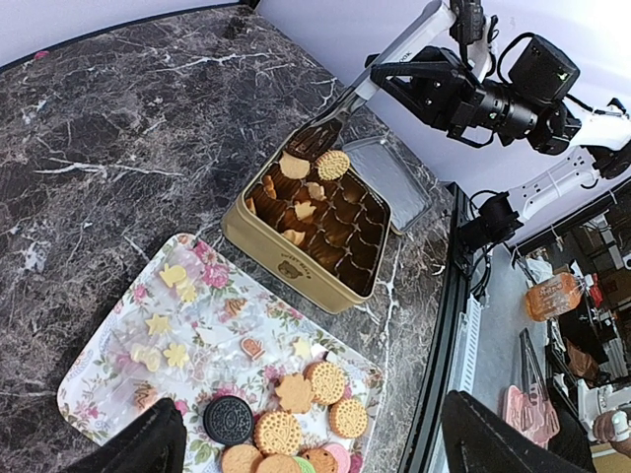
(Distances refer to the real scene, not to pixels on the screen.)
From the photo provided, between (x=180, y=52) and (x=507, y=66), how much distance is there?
2.206 ft

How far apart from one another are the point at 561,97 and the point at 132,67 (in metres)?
0.553

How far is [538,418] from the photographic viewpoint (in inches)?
19.85

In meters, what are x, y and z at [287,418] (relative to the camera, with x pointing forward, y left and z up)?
(0.290, 0.019, -0.171)

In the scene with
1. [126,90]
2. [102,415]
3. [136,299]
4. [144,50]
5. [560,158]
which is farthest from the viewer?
[560,158]

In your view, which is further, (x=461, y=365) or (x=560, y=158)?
(x=560, y=158)

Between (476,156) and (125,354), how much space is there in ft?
2.759

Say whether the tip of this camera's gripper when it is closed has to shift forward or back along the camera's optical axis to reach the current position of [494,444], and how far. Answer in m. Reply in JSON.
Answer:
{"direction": "back", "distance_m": 0.032}

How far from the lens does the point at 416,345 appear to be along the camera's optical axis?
46.4 centimetres

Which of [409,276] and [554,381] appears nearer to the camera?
[409,276]

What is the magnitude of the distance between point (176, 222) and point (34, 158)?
177mm

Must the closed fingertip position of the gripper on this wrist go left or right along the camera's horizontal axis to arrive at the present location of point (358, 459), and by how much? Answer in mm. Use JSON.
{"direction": "right", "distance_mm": 53}

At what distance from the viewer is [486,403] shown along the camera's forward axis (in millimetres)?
497

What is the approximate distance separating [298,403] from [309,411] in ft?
0.083

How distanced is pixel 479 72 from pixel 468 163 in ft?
1.885

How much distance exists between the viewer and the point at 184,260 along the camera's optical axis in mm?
315

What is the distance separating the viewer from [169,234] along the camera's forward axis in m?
0.327

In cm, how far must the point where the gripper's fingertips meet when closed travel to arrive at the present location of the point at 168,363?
21.7

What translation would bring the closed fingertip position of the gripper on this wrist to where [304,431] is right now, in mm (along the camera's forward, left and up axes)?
(213, 6, -142)

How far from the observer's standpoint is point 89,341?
236 millimetres

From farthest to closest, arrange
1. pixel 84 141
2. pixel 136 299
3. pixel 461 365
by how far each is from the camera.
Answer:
pixel 461 365, pixel 84 141, pixel 136 299

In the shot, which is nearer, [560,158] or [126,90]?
[126,90]

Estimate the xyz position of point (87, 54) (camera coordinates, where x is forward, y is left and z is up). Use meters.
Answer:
(0.355, 0.307, 0.256)

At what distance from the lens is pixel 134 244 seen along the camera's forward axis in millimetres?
300

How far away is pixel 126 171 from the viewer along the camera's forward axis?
1.074 feet

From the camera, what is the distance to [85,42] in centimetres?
36.1

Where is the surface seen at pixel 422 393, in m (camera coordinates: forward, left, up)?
(0.424, -0.162, -0.219)
